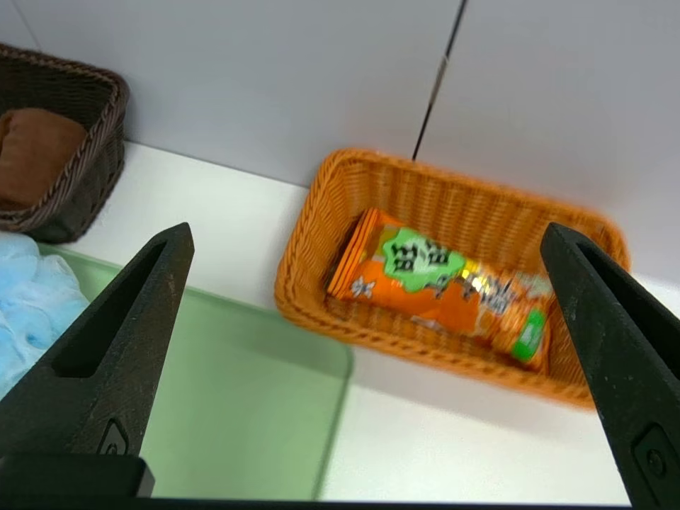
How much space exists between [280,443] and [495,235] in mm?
296

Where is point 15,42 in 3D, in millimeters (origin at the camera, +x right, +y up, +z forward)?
(-337, 222, 465)

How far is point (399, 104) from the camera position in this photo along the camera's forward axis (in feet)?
1.348

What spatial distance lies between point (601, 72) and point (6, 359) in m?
0.485

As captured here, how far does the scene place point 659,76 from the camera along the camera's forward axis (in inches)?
12.98

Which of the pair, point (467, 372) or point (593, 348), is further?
point (467, 372)

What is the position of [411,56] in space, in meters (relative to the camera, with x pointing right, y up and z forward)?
(0.057, 0.157, 0.366)

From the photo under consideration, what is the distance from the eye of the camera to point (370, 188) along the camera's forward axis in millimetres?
486

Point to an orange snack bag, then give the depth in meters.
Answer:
(443, 282), 0.416 meters

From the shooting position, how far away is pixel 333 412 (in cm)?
41.6

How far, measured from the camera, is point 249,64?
41.5cm

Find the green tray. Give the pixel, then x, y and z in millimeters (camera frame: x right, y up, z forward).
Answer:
(223, 397), at (-106, -129, 414)

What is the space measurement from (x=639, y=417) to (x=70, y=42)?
54.2 cm

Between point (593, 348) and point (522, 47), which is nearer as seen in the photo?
point (593, 348)

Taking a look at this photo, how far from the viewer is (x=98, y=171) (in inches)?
18.33

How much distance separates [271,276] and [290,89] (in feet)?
0.615

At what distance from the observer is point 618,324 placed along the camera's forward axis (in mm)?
87

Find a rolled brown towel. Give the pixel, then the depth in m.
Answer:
(21,155), 0.442 m

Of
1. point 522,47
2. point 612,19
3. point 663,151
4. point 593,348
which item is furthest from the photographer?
point 663,151

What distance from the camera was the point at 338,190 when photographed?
468mm
